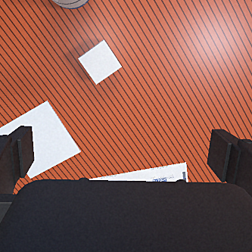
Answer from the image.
What is the direct line distance between the tile seen at [45, 138] and the block seen at [99, 62]?
A. 0.161m
B. 0.075m
=> A. 0.161m
Distance of the tile seen at [45, 138] from the lens?
A. 0.827m
B. 0.416m
=> B. 0.416m
What's the z-distance of the spot at pixel [35, 147] from the camera?
A. 0.420m
B. 0.598m
C. 0.851m
D. 1.211m
=> A. 0.420m
please estimate depth for the block seen at [99, 62]
A. 0.345m
B. 0.544m
=> A. 0.345m
the depth at the spot at pixel [250, 82]?
A. 0.789m
B. 1.468m
C. 2.734m
D. 0.424m
=> D. 0.424m
Estimate how far from the lens the spot at pixel [8, 18] is.
A. 0.512m
B. 0.352m
=> B. 0.352m
i need the depth for the spot at pixel [187, 116]
A. 0.234m
B. 0.432m
=> B. 0.432m
what depth is the spot at pixel [126, 160] at
A. 0.449m
B. 0.811m
=> A. 0.449m
